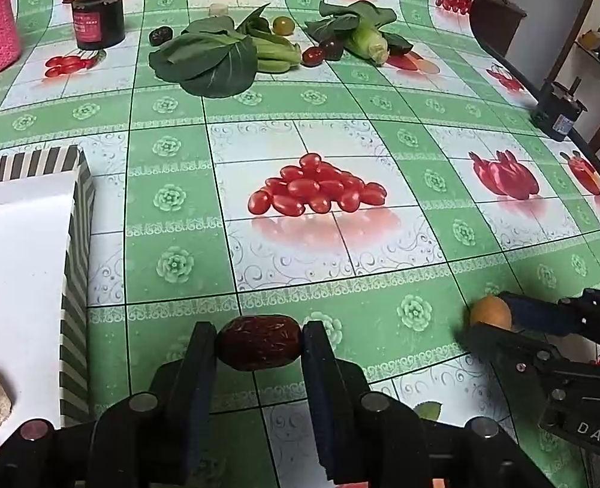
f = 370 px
**Checking: how far is point column 270, row 321 from my camera right now?**
About 0.117 metres.

**Based on this photo, what's the distance between point column 427, row 281 and point column 270, row 321?**
About 0.132 metres.

**Find the distance between point column 317, row 68 and the camera.**
About 0.345 metres.

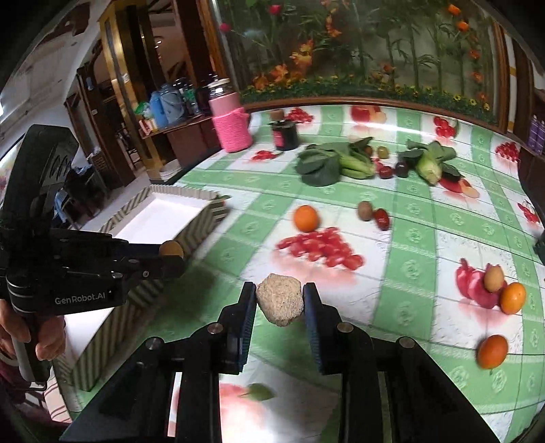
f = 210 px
**Checking: how far is point column 443, row 180 from my camera right now?**
About 0.268 metres.

**Based on this photo, what's the distance between point column 443, row 180 and point column 209, row 286?**
About 0.390 metres.

**Find the distance between point column 316, row 259 and the camera.**
About 0.210 metres.

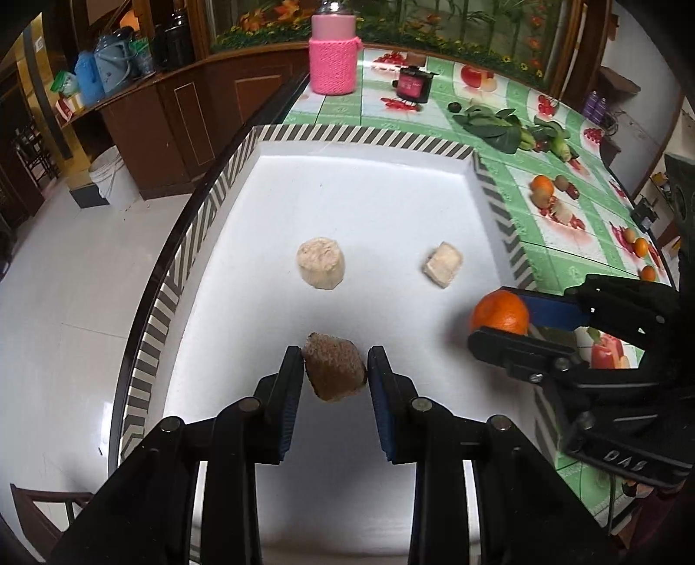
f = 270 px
**Checking: how far is point column 153, row 375 from my camera right now?**
About 0.118 metres.

**Based on this photo, what's the distance between point column 359, row 459 and point column 454, row 431?**
About 0.079 metres.

**Find the distance between point column 359, row 459 and the camera.**
About 0.120 metres.

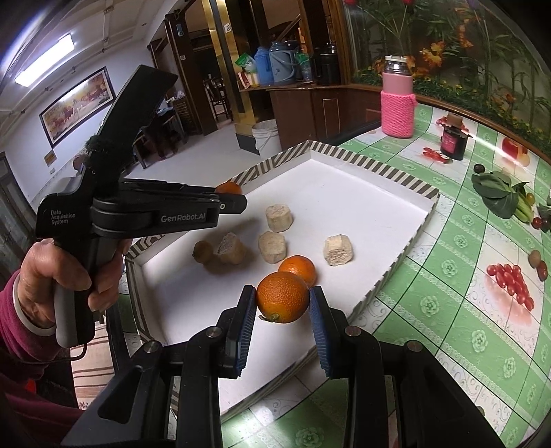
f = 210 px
**Checking: how far is point column 314, row 116 from my camera right now?**
About 1.283 metres.

**Based on this photo, what's the distance between point column 304, row 98 and point column 171, row 285?**
About 1.436 metres.

**Find the distance between point column 186, row 178 and the camera.**
About 2.142 metres.

